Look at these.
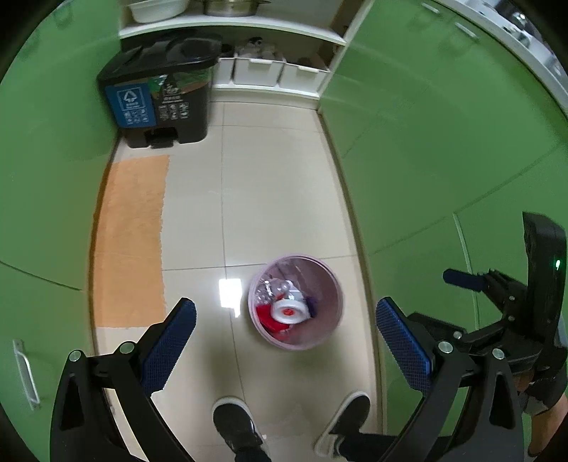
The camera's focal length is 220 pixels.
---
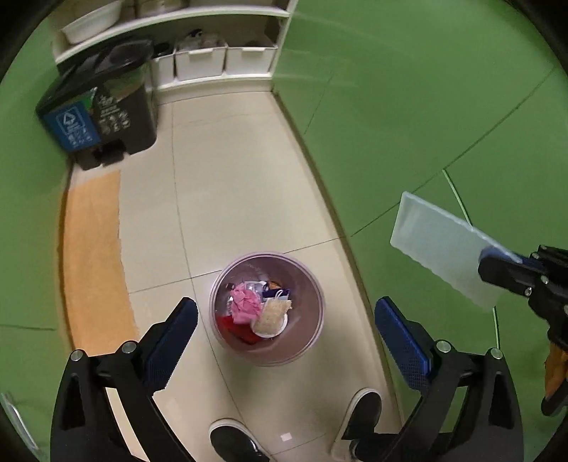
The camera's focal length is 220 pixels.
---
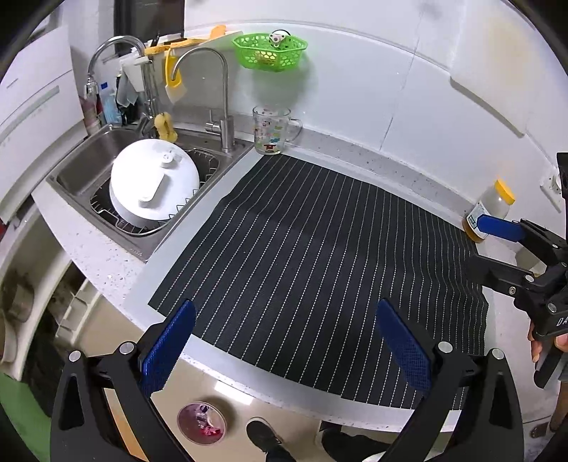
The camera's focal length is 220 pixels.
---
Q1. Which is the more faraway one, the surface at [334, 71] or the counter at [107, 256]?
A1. the surface at [334, 71]

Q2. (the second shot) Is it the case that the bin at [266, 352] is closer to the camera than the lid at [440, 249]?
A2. no

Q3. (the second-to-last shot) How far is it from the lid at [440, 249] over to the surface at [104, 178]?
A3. about 894 mm

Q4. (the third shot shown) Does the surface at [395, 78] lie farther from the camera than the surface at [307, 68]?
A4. no

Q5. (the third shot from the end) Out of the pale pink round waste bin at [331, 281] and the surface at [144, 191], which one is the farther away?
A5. the surface at [144, 191]

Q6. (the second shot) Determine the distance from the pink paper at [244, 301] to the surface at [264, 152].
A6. about 510 mm

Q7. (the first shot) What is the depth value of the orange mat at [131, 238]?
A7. about 576 mm

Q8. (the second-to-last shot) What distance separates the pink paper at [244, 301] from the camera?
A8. about 498 mm

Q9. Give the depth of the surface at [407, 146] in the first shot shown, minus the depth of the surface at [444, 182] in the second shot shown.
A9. 184 mm

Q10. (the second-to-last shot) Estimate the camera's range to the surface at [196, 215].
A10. about 600 mm

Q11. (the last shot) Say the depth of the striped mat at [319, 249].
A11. about 360 mm

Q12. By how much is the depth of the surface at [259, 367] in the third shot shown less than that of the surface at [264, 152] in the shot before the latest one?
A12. 484 mm

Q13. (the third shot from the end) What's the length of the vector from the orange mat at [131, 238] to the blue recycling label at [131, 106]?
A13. about 443 mm

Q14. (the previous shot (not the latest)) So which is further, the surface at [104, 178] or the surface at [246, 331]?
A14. the surface at [104, 178]

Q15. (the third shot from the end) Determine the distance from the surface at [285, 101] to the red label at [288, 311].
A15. about 941 mm

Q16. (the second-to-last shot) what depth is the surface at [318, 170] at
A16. about 701 mm

